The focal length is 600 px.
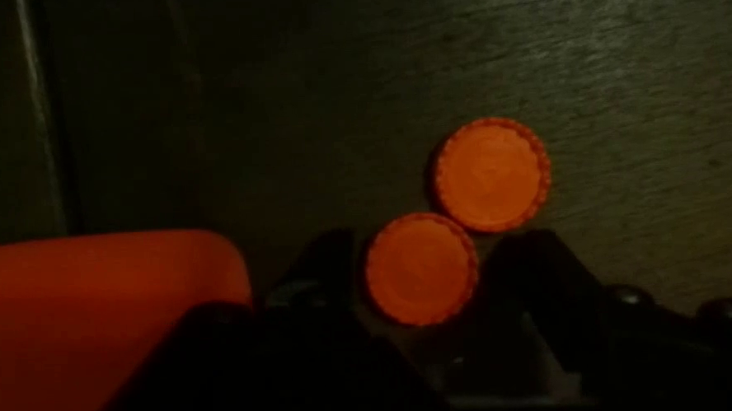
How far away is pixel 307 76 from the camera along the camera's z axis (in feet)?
0.539

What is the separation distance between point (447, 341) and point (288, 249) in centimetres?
5.2

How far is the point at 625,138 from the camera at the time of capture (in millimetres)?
175

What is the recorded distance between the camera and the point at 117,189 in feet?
0.536

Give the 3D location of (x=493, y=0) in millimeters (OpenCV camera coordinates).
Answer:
(35, -56, 167)

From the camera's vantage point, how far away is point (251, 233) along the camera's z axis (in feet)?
0.552

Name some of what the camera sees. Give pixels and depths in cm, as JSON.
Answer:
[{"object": "grained wooden drawer", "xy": [670, 103], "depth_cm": 17.5}]

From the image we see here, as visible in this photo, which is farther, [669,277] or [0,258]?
[669,277]

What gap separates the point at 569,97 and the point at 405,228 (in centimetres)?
5.9

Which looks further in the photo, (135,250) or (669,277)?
(669,277)

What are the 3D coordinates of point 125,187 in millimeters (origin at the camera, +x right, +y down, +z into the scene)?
(-66, -5, 163)

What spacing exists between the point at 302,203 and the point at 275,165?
13 mm

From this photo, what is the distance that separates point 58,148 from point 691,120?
177mm

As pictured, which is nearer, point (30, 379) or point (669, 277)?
point (30, 379)

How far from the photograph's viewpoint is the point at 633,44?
17.2cm

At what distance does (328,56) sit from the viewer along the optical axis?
6.47 inches

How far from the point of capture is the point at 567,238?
6.96 inches

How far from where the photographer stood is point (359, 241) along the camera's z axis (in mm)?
171
